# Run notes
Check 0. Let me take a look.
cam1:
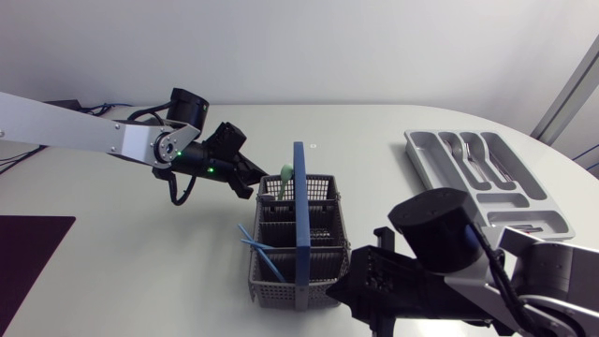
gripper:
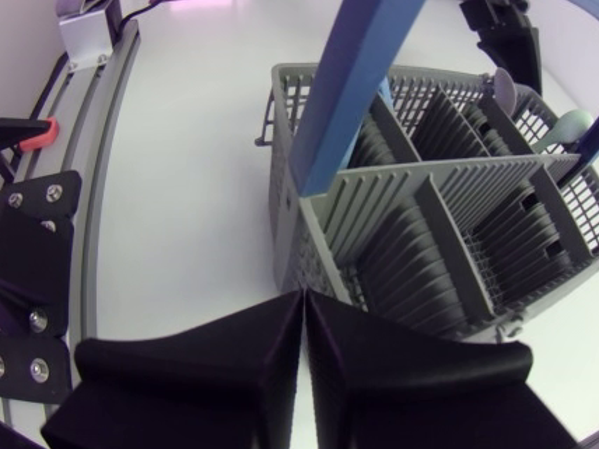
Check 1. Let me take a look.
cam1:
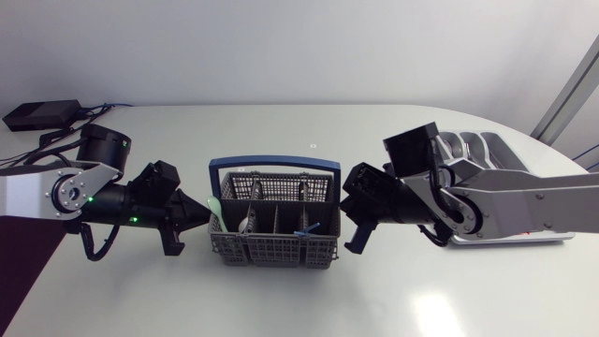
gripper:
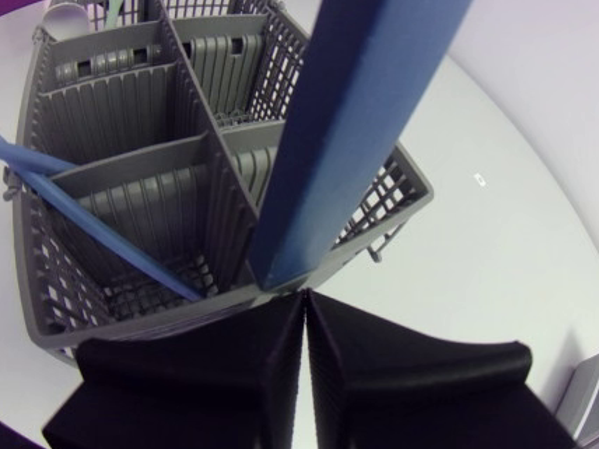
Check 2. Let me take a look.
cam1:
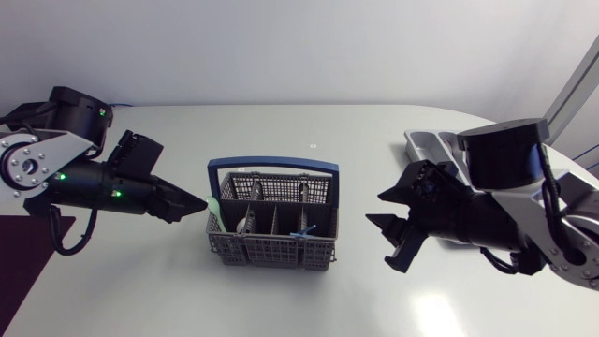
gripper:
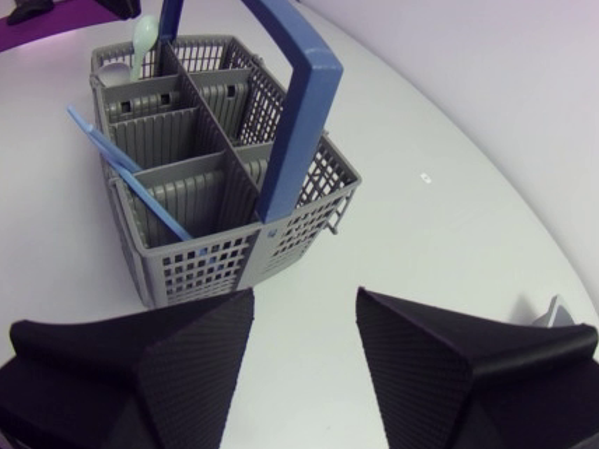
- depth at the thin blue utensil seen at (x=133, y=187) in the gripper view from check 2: 6.5 inches
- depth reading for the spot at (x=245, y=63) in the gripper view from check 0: 13.5 inches
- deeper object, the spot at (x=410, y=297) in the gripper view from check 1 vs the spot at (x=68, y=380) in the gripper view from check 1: the spot at (x=410, y=297) in the gripper view from check 1
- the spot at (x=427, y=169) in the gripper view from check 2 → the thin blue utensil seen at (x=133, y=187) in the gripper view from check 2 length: 17.1 inches
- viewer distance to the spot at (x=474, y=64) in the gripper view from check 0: 17.6 inches
